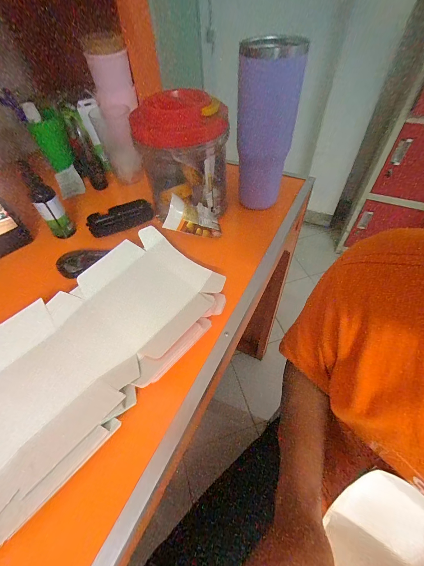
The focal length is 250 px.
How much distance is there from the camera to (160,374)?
275 millimetres

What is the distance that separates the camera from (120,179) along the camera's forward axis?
543 millimetres

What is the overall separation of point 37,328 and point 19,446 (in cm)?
12.5

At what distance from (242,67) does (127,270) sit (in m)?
0.317

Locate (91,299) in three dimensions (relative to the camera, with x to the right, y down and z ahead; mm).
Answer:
(-165, 22, 347)

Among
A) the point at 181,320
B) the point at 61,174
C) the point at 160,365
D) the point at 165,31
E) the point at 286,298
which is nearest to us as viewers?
the point at 160,365

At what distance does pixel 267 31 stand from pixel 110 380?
0.478 meters

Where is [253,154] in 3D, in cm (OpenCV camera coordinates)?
(8.3, -25.9, 51.3)

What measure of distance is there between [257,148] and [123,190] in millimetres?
294

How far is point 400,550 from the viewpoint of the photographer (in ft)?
0.883

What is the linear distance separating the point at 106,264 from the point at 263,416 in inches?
38.77

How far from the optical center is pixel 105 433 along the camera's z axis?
0.788 ft

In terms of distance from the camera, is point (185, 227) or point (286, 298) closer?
point (185, 227)

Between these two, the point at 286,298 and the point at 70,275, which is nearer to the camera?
the point at 70,275

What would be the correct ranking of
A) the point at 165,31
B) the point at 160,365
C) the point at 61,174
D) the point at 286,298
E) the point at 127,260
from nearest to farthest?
the point at 160,365 → the point at 127,260 → the point at 165,31 → the point at 61,174 → the point at 286,298

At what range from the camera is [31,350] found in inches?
11.84

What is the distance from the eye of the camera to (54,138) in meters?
0.531

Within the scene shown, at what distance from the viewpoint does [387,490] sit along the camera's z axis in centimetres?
28.8

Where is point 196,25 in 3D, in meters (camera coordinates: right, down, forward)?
(-0.025, -0.415, 0.410)

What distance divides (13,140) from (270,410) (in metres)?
1.195

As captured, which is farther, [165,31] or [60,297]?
[165,31]

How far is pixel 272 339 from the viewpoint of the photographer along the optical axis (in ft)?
4.010

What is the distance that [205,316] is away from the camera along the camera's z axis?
317 mm
